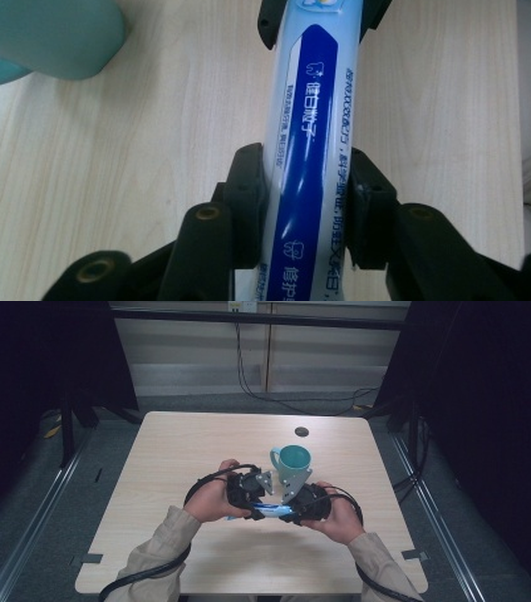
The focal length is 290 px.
camera range to the mug at (52, 30) = 0.154 meters.
the point at (403, 184) ↔ the tube at (314, 123) distance = 0.135 meters.
the point at (12, 198) to the mug at (52, 30) straight line = 0.121 meters.
the point at (403, 184) vs the tube at (314, 123) closest = The tube at (314, 123).
the point at (478, 225) camera range = 0.182 meters.
the point at (183, 180)-the point at (322, 288) closer to camera = The point at (322, 288).
the point at (83, 222) depth from viewpoint = 0.193 meters.
camera-to-point at (512, 51) distance = 0.197 meters.
